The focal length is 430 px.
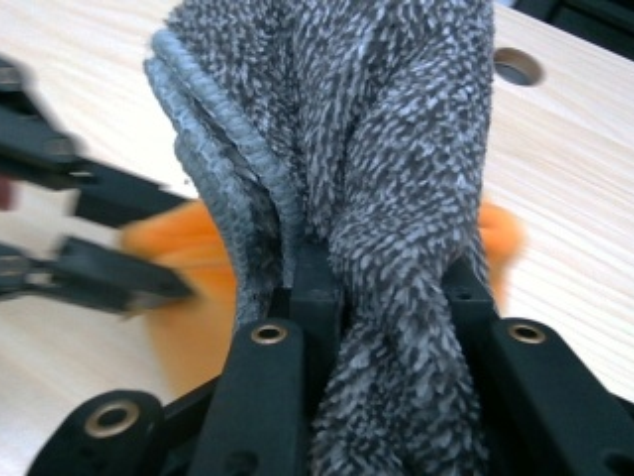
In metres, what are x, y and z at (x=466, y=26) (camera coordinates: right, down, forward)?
(0.030, -0.042, 0.084)

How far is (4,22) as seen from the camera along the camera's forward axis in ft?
1.058

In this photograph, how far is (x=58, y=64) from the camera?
1.010ft

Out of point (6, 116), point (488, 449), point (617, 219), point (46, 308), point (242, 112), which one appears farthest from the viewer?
point (617, 219)

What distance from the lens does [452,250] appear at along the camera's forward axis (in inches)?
3.02

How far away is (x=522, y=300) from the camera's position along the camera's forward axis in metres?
0.255

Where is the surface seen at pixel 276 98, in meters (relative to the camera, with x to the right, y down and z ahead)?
(-0.008, -0.029, 0.090)

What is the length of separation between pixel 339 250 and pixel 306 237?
14 millimetres

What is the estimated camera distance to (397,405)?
6.7 centimetres

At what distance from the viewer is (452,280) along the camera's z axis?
0.256 feet

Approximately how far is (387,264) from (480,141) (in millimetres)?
32

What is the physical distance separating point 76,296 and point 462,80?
110 mm

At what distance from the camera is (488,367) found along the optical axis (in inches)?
2.63

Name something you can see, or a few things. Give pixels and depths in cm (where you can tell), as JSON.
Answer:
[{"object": "grey cloth", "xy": [381, 179], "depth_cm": 8.0}, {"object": "orange plush", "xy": [207, 322]}]

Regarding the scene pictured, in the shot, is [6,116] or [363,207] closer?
[363,207]

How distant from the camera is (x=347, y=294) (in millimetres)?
77

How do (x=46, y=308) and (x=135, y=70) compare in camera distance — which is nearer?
(x=46, y=308)

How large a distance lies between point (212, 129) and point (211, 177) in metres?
0.010
